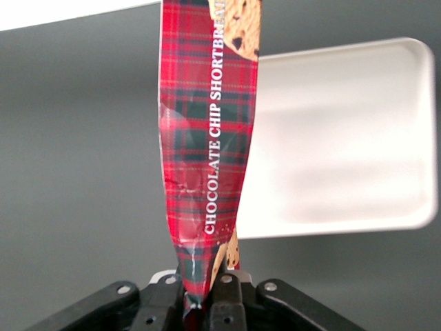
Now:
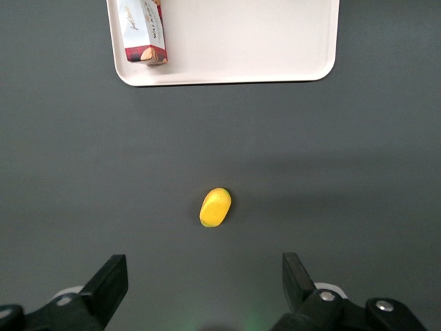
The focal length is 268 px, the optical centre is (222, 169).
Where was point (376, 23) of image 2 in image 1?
out of view
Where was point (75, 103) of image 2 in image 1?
[133, 257]
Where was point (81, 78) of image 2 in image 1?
[140, 232]
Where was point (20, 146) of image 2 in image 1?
[75, 302]
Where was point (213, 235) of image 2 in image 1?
out of view
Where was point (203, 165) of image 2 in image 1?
hidden
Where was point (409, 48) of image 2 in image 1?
out of view
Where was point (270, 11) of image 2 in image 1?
[350, 154]
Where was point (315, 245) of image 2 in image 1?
out of view
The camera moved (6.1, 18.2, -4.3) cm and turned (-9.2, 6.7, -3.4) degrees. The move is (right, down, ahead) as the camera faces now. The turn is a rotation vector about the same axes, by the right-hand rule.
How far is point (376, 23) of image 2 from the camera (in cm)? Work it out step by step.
Match in image 1: out of view, so can't triangulate
Estimated depth ≈ 43.1 cm
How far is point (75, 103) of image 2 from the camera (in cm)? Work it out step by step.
Match in image 1: (133, 257)
Lens distortion: small
Without the rotation = (133, 257) rotated by (9.2, -6.7, 3.4) degrees = (97, 208)
Disparity in y = 208 - 103 = 105 px
Pixels from centre = 208 - 169 = 39 px
Depth = (focal length × move down - pixels from centre × move ahead) / disparity = (268 × 18.2 - 39 × (-4.3)) / 105 = (4877.6 - (-167.7)) / 105 = 5045.3 / 105 = 48.1 cm
